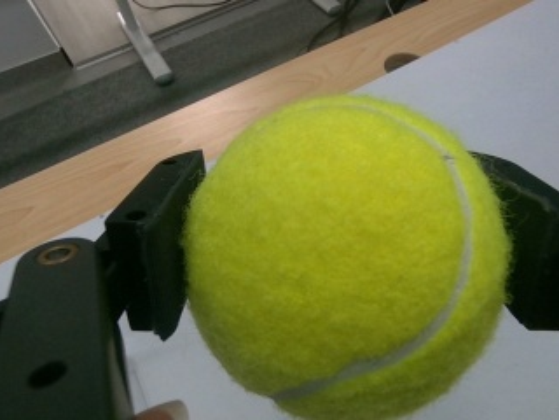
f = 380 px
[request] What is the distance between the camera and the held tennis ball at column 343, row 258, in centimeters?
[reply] Around 6.9 centimeters.
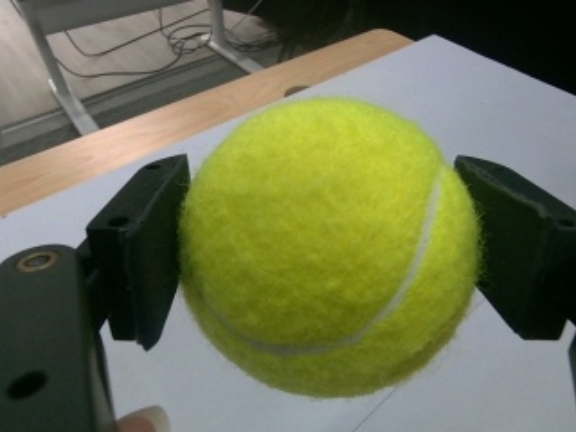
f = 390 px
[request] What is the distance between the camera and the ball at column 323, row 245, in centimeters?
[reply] Around 7.4 centimeters.
